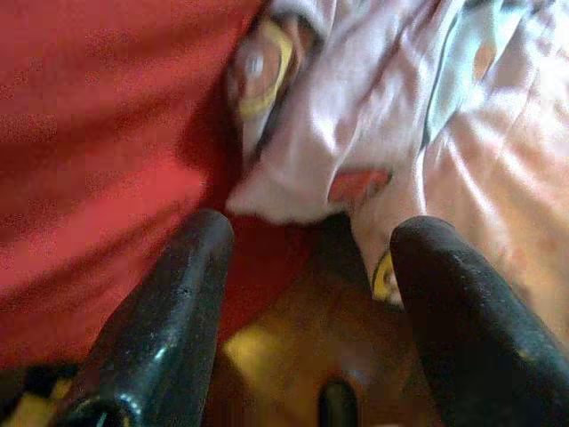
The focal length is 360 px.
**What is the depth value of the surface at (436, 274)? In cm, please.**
approximately 7.8 centimetres

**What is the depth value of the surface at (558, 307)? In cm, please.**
approximately 28.8 centimetres

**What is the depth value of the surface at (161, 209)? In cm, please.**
approximately 23.6 centimetres

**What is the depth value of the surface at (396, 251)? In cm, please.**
approximately 10.4 centimetres

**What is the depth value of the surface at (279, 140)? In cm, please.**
approximately 27.0 centimetres

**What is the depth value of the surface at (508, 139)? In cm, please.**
approximately 29.3 centimetres

